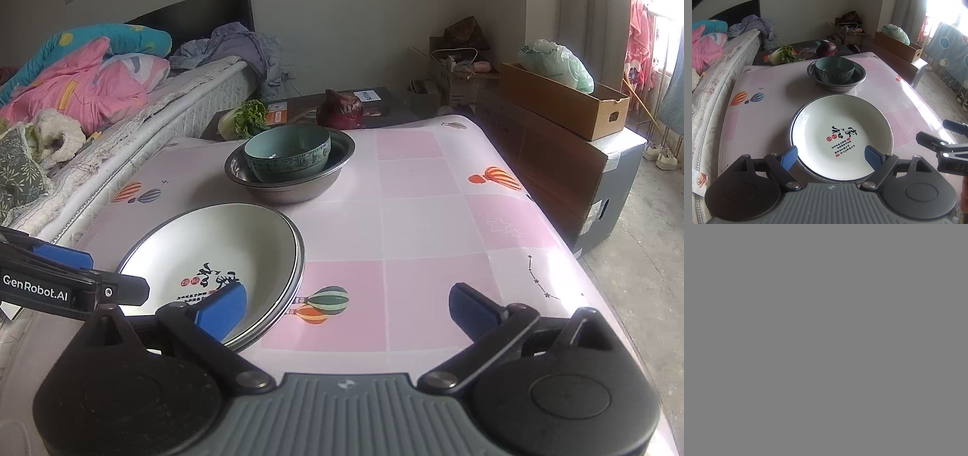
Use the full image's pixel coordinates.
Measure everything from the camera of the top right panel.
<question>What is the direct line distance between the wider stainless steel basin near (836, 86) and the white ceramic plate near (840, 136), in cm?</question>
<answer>12.6</answer>
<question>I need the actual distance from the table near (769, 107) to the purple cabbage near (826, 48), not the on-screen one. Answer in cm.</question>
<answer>41.1</answer>
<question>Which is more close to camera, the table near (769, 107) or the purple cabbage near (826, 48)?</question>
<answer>table</answer>
